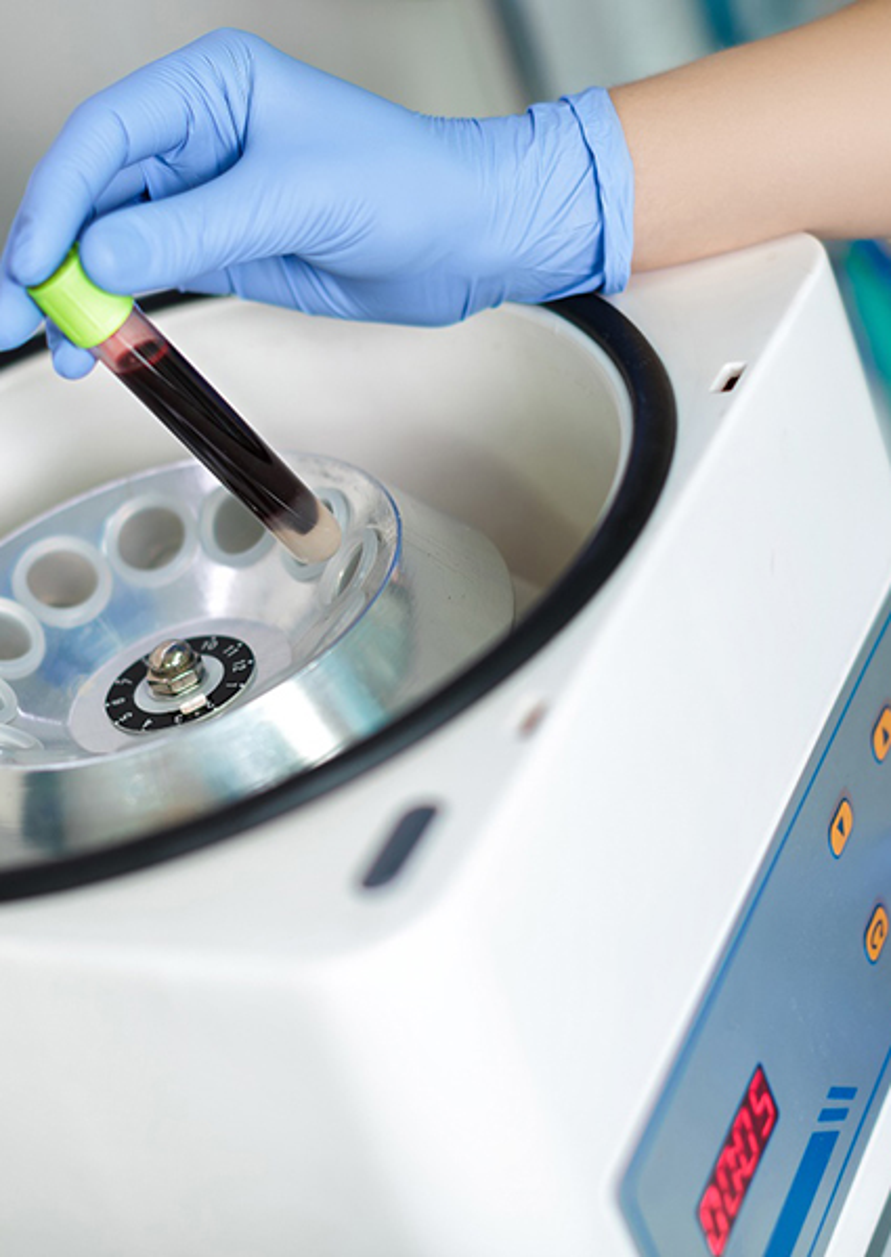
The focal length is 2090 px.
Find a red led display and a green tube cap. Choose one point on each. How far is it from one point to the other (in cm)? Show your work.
Red led display: at (736, 1163), depth: about 47.0 cm
Green tube cap: at (80, 304), depth: about 50.1 cm
Difference across the image: about 25.1 cm
Depth difference = 50.1 - 47.0 = 3.1 cm
Distance = sqrt(difference across the image^2 + depth difference^2) = sqrt(25.1^2 + 3.1^2) = 25.3 cm
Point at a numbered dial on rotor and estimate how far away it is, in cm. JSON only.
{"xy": [189, 702], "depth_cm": 54.7}
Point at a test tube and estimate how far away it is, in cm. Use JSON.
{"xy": [189, 407], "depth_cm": 52.1}
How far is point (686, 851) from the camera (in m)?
0.47
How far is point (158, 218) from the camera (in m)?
0.51
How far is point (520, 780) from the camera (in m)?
0.42
